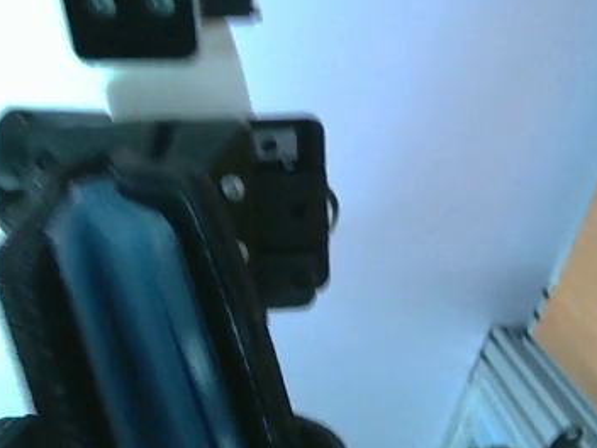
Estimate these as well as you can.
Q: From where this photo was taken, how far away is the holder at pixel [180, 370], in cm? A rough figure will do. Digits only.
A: 9
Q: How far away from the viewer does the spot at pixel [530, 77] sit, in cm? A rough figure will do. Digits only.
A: 75
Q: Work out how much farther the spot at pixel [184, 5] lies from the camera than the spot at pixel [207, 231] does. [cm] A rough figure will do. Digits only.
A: 12
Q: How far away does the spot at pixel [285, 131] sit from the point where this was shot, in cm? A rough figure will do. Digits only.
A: 24
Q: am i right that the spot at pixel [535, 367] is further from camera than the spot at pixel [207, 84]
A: Yep.
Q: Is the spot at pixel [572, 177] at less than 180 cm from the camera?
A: Yep.
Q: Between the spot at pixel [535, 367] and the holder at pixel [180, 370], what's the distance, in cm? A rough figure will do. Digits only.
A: 75
